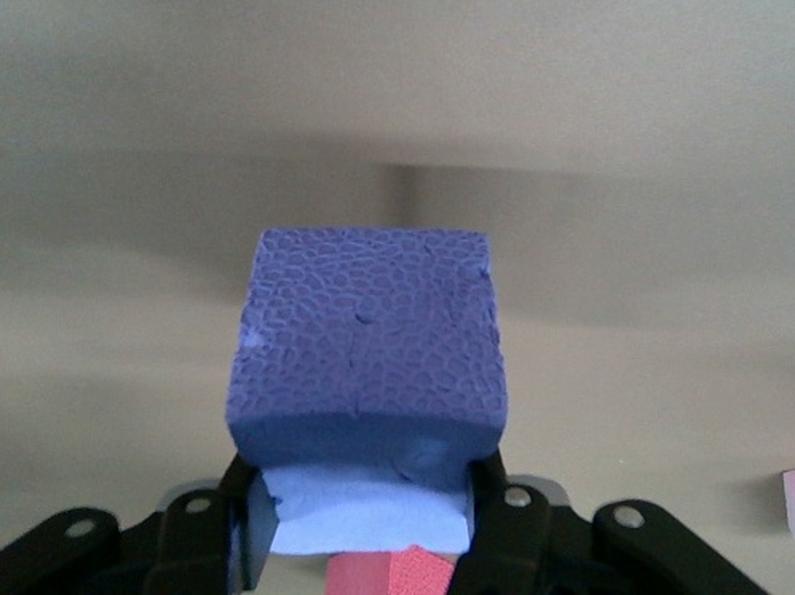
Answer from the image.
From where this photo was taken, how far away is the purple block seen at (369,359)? ~12.9 cm
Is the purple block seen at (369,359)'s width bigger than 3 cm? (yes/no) yes
